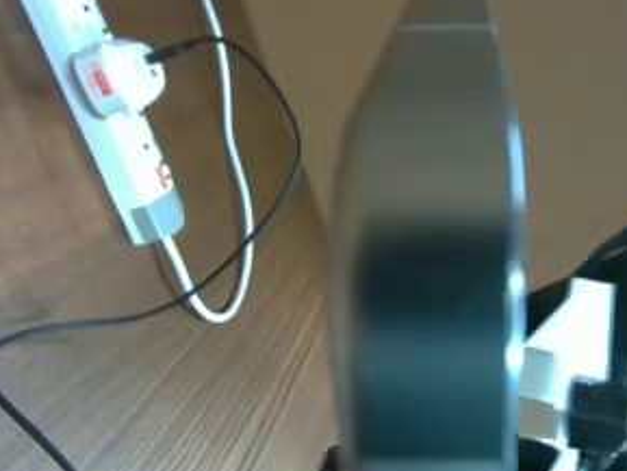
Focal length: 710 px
The phone near <439, 291> lies at roughly 2in from the camera.
As for point <150, 133> and point <18, 129>, the farther away is point <150, 133>.
Measured point to point, the phone near <439, 291> and point <625, 417> are 5in apart.
From the lens, point <267, 396> is about 29in away.
Along the camera's viewing axis, point <608, 413> is 6in out.
